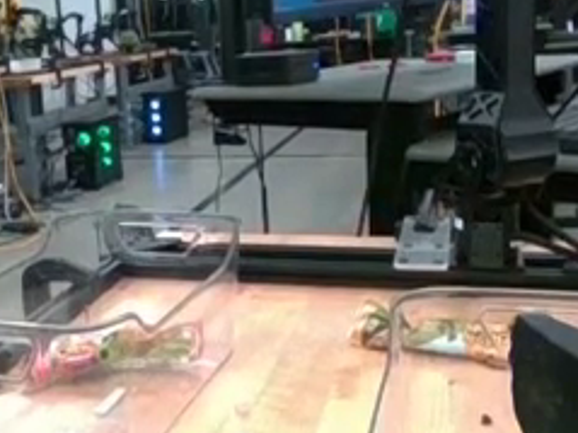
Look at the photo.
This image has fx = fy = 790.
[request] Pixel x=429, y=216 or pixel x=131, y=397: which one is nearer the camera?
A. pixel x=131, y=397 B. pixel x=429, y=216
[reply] A. pixel x=131, y=397
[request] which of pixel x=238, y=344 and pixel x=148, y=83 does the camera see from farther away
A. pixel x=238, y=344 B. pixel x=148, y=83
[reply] B. pixel x=148, y=83
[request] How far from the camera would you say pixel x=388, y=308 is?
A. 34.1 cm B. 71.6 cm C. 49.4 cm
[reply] B. 71.6 cm
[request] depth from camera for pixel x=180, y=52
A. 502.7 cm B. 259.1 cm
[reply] A. 502.7 cm
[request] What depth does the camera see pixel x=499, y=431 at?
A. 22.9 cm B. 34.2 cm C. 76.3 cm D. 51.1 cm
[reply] D. 51.1 cm
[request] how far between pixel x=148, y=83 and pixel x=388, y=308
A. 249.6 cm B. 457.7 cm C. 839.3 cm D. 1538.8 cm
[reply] B. 457.7 cm
